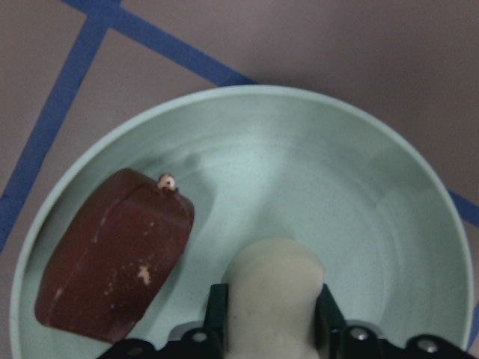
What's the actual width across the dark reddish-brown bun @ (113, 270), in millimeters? 40 mm
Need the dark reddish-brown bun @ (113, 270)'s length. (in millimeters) 57 mm
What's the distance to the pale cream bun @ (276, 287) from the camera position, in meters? 0.136 m
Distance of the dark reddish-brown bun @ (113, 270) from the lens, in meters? 0.118 m
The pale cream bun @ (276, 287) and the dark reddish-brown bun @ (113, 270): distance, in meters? 0.061 m
